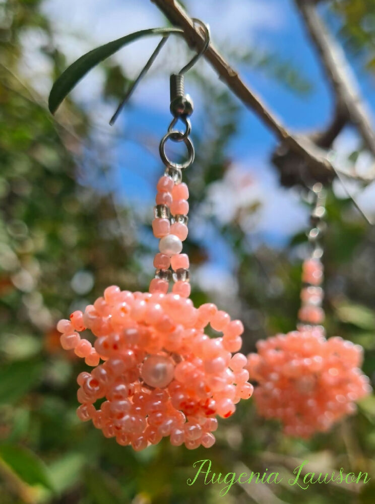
Judging by the image, how wide do you think the beaded flower earring seen at (160,334) is? (Unit: cm)
=> 2.7 centimetres.
Which is larger in absolute terms, the beaded flower earring seen at (160,334) or the earring ear wire seen at (175,76)?
=> The beaded flower earring.
What's the as-the-crow-flies distance from the earring ear wire seen at (175,76) to the silver jump ring seen at (181,139)? (Unit: cm)
=> 1.0 centimetres.
